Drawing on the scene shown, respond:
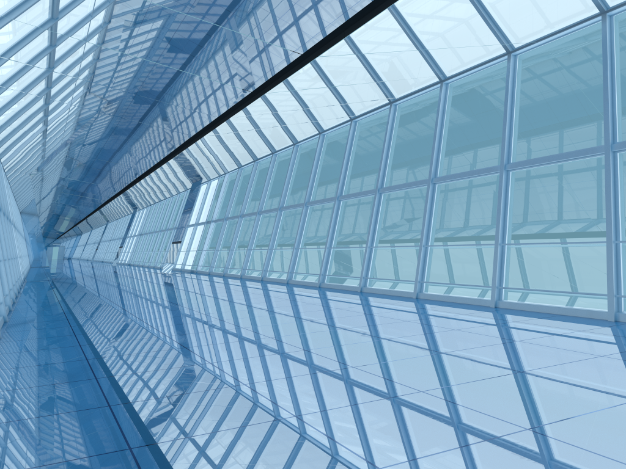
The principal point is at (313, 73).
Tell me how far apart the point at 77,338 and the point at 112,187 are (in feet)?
54.2

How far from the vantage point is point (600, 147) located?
763 cm

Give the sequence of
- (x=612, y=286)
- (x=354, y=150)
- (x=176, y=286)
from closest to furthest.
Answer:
(x=612, y=286) → (x=176, y=286) → (x=354, y=150)

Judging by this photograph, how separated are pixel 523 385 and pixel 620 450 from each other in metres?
1.26

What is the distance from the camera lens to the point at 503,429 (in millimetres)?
2952

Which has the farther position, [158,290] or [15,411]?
[158,290]

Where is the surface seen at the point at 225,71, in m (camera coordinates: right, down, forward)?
(-1.37, -0.04, 8.16)

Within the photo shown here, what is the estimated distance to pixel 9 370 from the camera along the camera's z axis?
193 inches

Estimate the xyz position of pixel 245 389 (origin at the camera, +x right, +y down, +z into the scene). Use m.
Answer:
(-0.52, 2.43, 3.98)

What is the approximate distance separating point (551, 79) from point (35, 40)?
189 feet

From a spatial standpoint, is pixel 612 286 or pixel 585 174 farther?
pixel 585 174

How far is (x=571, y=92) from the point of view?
5676cm

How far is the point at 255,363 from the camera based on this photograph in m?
4.86

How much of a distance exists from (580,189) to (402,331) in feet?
180

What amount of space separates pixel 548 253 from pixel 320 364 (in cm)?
5291

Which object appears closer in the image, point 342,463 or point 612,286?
point 342,463

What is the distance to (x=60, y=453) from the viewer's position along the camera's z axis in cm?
284

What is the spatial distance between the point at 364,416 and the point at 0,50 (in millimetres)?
8278

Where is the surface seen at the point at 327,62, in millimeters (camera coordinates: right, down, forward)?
(215, -162, 7745)

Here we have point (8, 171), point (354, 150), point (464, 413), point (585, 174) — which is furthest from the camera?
point (585, 174)

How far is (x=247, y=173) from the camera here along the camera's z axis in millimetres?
41011

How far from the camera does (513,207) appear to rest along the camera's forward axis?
165ft

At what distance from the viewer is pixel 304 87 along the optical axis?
9144 millimetres
